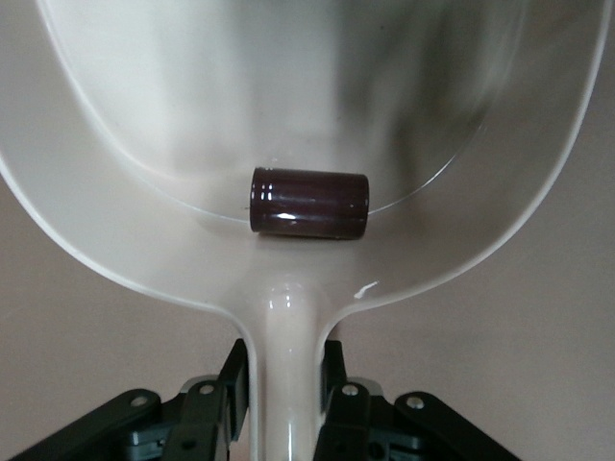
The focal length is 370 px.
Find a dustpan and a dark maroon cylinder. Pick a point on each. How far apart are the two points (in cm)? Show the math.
Dustpan: pixel (144, 144), depth ~ 17.4 cm
Dark maroon cylinder: pixel (310, 204), depth ~ 16.1 cm
Offset in the image plane ~ 8.3 cm
Depth offset = 17.4 - 16.1 = 1.3 cm
Total distance = sqrt(offset in the image plane**2 + depth offset**2) = sqrt(8.3**2 + 1.3**2) = 8.4 cm
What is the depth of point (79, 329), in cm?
21.2
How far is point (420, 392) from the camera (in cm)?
11.2
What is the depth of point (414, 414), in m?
0.104
